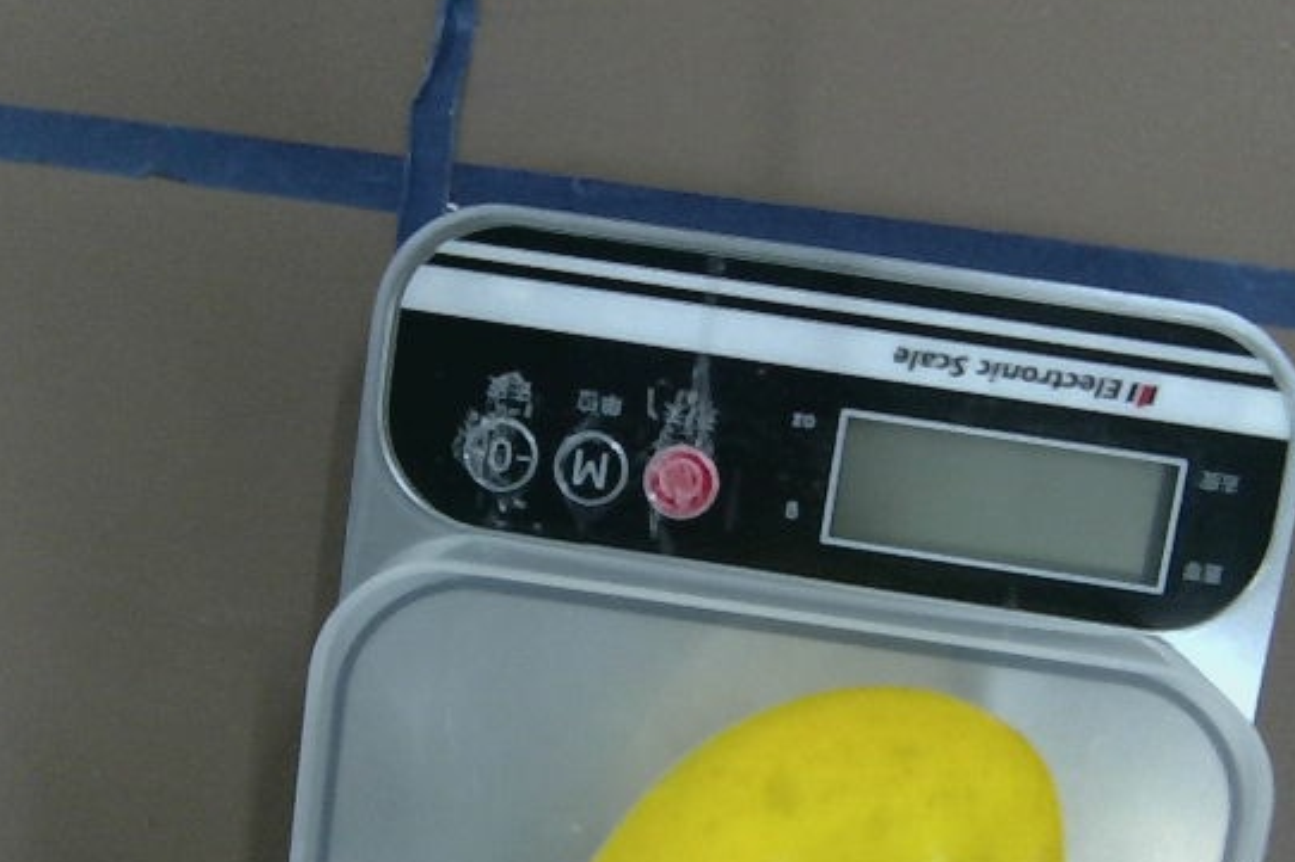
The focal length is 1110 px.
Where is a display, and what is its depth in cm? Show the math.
Position in the image: (1002, 505)
Edge pixels: (830, 475), (1172, 528)
Apparent span = √((1172 − 830)² + (528 − 475)²) = 346 px
True span ≈ 5.5 cm
Depth = focal length × true span / apparent span = 1110 × 5.5 / 346 = 17.6 cm
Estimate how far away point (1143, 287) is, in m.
0.188
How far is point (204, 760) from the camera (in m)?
0.205
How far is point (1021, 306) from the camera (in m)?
0.173
